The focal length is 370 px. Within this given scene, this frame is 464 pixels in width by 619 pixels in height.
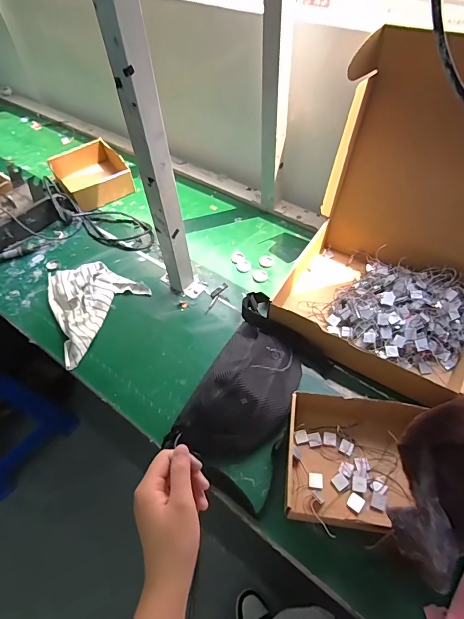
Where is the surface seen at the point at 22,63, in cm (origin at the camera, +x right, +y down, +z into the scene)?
(-80.8, -95.1, 144.5)

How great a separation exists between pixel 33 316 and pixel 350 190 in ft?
2.485

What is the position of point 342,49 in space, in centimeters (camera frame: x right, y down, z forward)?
(21.8, -51.2, 73.7)

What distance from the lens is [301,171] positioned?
967mm

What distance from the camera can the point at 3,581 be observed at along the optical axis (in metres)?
1.309

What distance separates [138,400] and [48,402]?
36.97 inches

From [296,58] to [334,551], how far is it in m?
0.936

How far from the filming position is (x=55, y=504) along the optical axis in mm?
1468

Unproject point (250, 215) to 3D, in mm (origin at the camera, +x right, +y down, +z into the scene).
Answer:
(49, -254, 1007)

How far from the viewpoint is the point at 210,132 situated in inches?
41.49

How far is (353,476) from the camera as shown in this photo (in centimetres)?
58.3

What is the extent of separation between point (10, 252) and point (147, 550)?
84.5cm

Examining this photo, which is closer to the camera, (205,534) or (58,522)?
(205,534)

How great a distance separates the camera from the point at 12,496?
140.7 centimetres

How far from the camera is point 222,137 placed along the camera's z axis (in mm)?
1042

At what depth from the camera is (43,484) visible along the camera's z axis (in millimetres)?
1465

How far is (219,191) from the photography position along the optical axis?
106.9 cm

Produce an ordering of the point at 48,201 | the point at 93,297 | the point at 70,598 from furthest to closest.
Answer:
1. the point at 70,598
2. the point at 48,201
3. the point at 93,297

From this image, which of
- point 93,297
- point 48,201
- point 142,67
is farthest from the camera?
point 48,201

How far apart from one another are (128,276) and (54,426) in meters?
0.928

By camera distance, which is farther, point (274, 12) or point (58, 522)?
point (58, 522)

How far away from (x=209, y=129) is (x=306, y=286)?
0.556 metres
